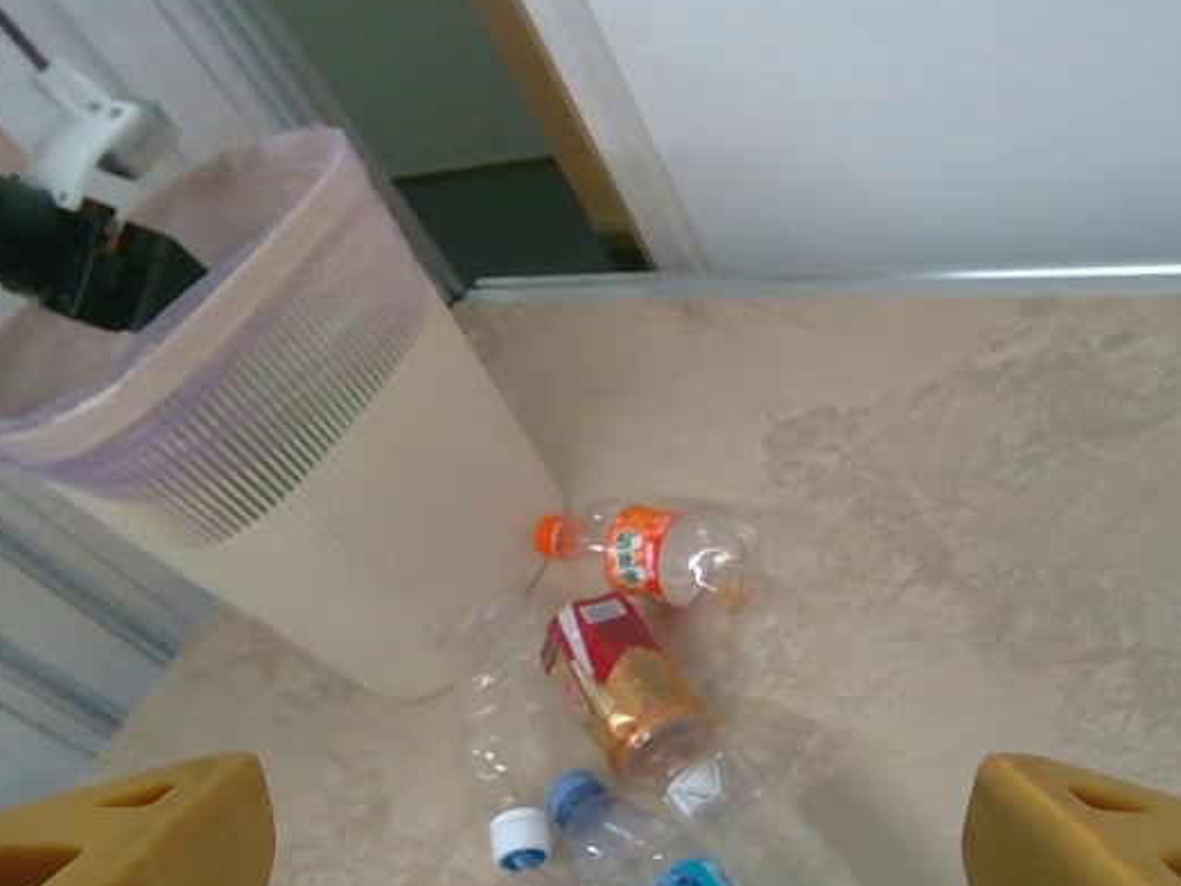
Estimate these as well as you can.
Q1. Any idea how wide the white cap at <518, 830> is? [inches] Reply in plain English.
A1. I'd say 1.2 in.

